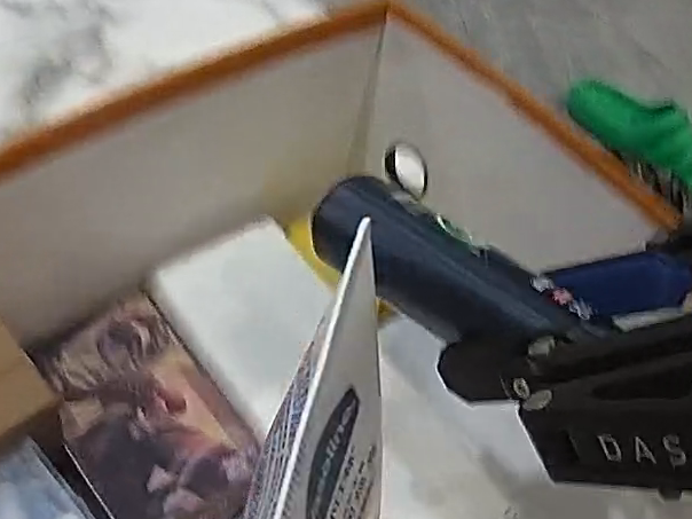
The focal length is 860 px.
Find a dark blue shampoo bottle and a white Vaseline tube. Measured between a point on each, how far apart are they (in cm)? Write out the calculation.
Dark blue shampoo bottle: pixel (414, 262), depth ≈ 22.8 cm
White Vaseline tube: pixel (316, 446), depth ≈ 11.4 cm
Offset across the image ≈ 4.9 cm
Depth offset = 22.8 - 11.4 = 11.4 cm
Straight-line distance = √(offset across the image² + depth offset²) = √(4.9² + 11.4²) = 12.4 cm
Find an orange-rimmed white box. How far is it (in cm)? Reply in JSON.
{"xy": [24, 159], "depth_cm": 22.6}
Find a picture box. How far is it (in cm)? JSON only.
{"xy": [150, 423], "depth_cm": 28.2}
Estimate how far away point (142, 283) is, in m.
0.312
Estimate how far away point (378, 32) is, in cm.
29.9
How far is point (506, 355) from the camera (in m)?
0.209
